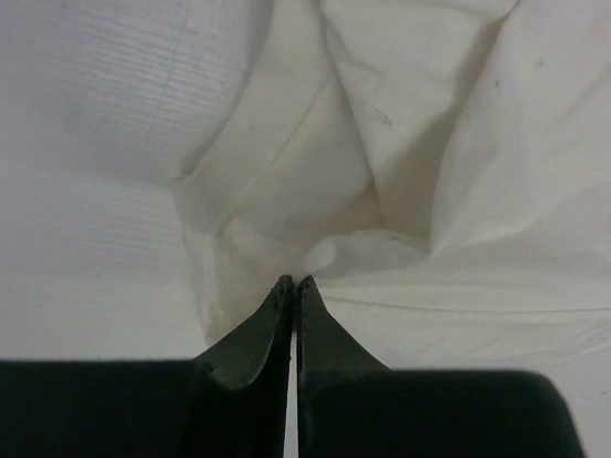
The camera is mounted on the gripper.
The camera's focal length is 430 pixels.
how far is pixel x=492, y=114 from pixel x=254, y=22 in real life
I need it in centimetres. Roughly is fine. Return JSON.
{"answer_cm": 8}

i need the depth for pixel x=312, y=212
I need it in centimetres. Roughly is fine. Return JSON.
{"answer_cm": 17}

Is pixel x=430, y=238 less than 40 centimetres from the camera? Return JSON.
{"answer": true}

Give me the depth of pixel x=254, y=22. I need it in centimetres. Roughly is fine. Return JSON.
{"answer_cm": 13}

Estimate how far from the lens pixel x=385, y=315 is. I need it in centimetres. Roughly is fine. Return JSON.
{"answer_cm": 20}

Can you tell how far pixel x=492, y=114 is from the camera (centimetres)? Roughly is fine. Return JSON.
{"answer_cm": 14}

